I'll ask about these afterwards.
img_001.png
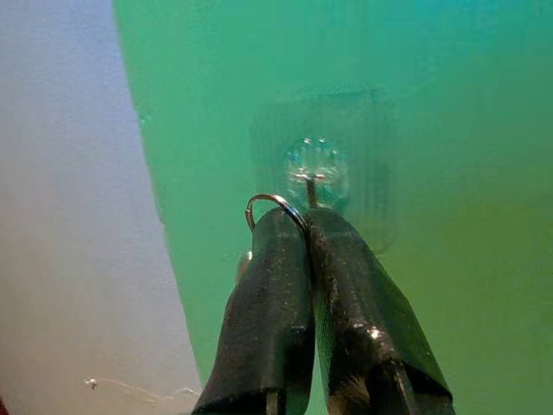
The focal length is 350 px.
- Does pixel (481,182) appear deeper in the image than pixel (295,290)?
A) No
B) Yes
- B) Yes
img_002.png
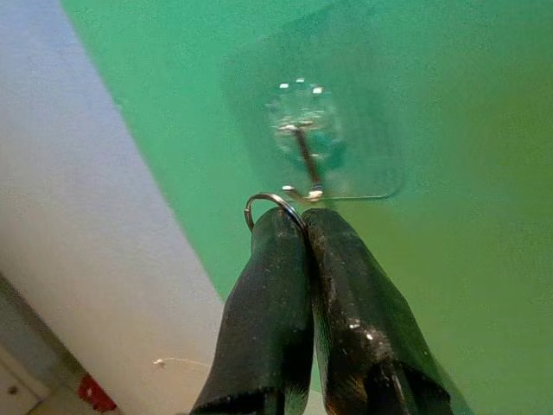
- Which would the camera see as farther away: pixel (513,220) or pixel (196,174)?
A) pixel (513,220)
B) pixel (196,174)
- B) pixel (196,174)
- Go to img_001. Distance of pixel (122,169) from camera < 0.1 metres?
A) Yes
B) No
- B) No
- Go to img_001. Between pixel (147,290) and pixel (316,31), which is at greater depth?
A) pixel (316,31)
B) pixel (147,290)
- B) pixel (147,290)
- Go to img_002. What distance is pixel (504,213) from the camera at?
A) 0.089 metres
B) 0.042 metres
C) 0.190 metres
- A) 0.089 metres
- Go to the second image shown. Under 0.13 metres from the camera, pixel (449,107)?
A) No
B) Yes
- B) Yes
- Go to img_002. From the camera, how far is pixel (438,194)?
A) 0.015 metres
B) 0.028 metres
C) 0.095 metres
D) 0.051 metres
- C) 0.095 metres
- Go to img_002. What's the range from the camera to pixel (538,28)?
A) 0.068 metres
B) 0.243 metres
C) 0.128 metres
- A) 0.068 metres
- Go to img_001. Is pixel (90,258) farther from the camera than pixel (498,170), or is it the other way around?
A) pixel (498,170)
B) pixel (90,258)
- B) pixel (90,258)
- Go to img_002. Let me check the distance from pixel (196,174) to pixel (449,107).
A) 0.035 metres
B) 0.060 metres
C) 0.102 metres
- C) 0.102 metres
